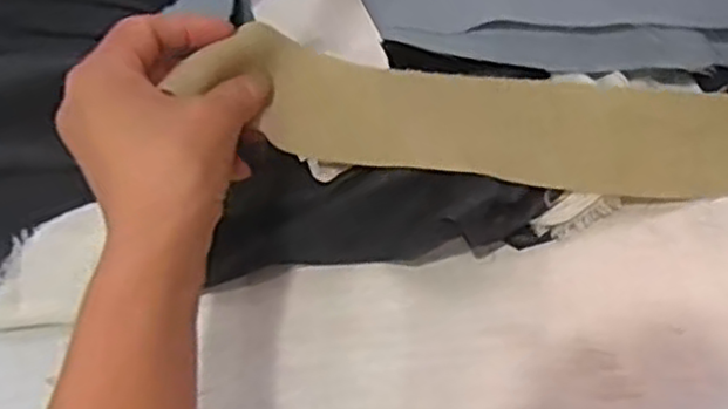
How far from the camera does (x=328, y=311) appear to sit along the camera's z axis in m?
0.44

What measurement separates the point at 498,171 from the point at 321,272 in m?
0.11

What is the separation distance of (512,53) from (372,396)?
7.83 inches

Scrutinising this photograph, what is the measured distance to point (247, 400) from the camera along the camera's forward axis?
42.1 centimetres

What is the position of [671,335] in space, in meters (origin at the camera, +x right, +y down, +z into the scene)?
(0.156, 0.066, 0.384)

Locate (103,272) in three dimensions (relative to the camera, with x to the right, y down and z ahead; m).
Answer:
(-0.089, 0.026, 0.319)

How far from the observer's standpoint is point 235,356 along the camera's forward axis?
0.43 metres

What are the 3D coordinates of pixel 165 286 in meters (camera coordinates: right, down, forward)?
(-0.069, 0.031, 0.320)

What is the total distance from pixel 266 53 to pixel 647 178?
0.20 meters

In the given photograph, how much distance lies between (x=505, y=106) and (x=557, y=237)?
0.246ft

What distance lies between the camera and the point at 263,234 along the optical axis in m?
0.43

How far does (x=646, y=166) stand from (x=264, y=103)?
0.20 m

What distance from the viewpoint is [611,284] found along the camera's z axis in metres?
0.41

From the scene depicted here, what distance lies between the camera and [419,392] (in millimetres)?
404

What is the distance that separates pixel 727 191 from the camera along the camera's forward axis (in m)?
0.41

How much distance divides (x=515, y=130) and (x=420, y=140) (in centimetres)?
4.8

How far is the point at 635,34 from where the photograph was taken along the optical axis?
418 millimetres

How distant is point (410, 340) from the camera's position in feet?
1.37
